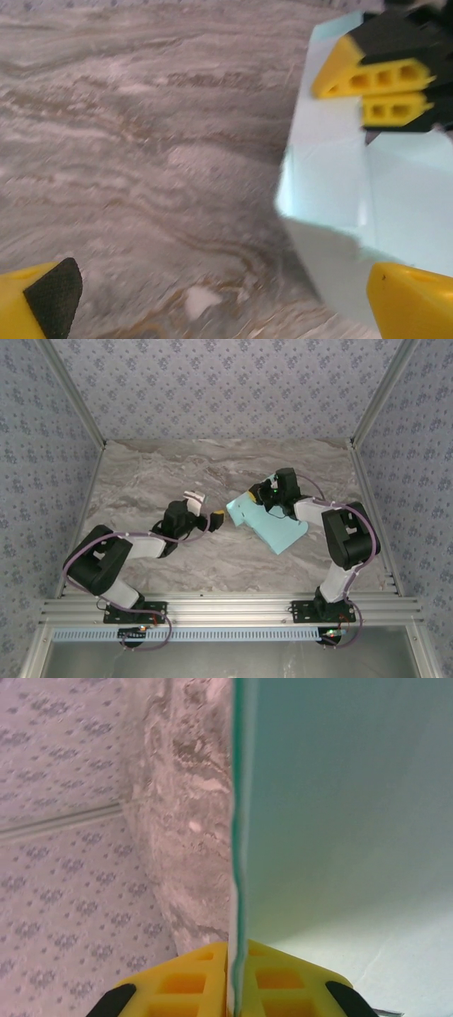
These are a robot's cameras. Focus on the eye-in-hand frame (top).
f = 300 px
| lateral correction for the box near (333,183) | right 0.055 m |
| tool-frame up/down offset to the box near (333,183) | up 0.003 m |
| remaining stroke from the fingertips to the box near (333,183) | 0.059 m |
